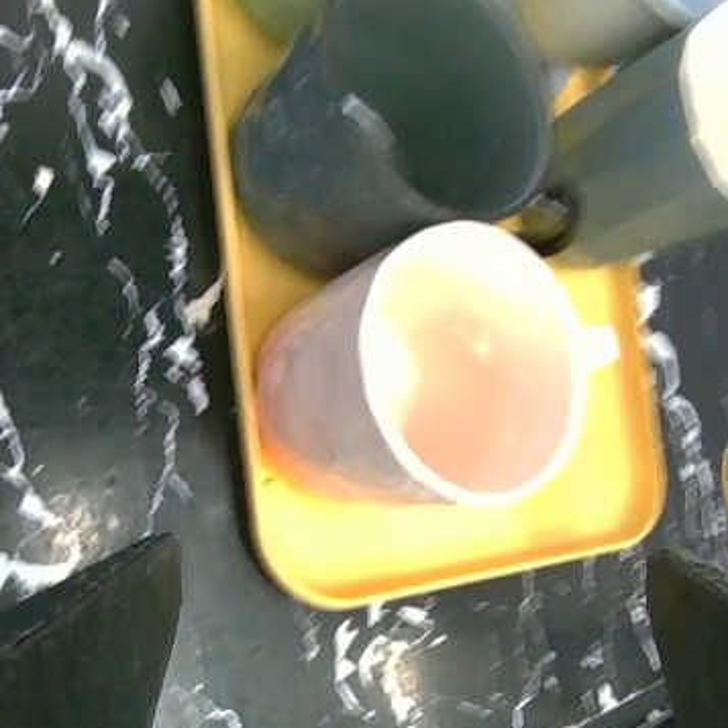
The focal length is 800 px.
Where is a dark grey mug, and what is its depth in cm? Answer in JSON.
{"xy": [398, 121], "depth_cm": 32.1}
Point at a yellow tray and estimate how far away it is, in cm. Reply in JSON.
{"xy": [339, 555], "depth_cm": 30.8}
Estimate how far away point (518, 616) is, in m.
0.36
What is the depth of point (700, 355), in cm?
45.9
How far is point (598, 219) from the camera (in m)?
0.34
